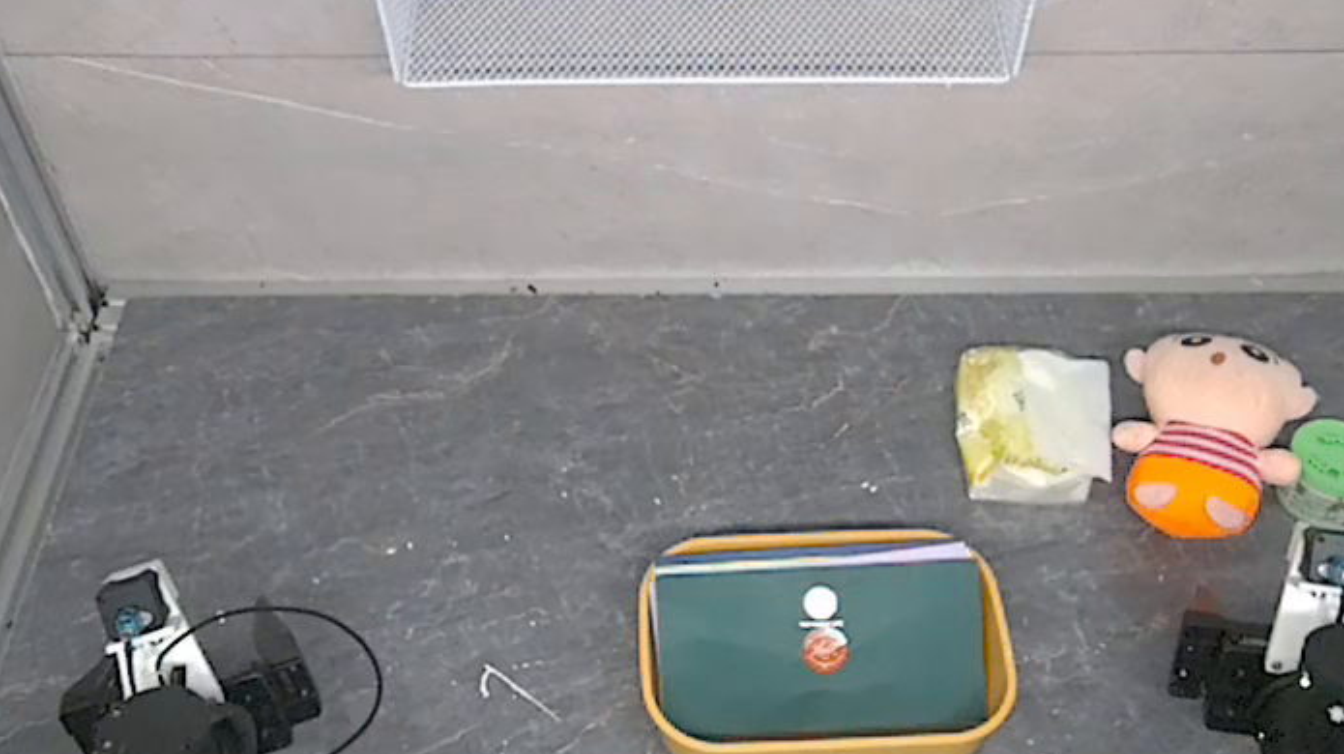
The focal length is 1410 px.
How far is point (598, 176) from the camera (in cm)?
117.7
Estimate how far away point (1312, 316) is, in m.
1.22
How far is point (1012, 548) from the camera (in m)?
1.06
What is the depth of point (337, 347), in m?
1.20
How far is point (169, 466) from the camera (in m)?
1.12
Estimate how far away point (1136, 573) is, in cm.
104.8
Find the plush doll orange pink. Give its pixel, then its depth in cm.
(1203, 457), 104.3 cm
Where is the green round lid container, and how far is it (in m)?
(1343, 464), 1.049 m
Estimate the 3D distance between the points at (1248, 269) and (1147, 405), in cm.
24.6
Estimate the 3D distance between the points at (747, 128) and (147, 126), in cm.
48.2
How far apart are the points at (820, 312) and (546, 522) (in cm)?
31.4
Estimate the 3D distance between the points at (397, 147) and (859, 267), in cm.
40.9
